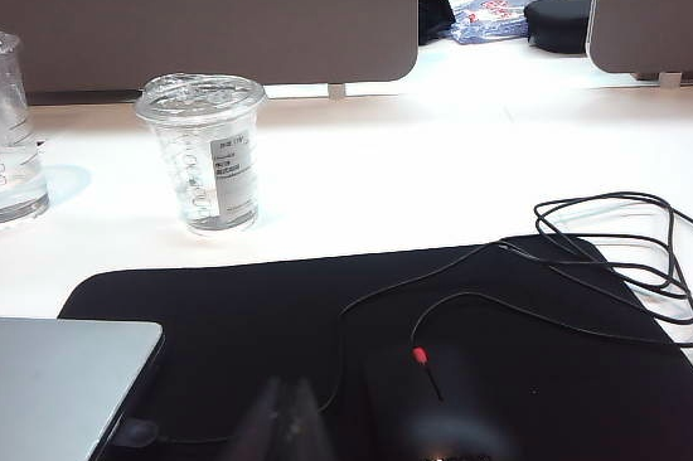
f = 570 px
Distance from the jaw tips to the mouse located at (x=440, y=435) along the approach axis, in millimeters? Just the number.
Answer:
88
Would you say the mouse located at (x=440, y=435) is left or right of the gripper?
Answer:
right
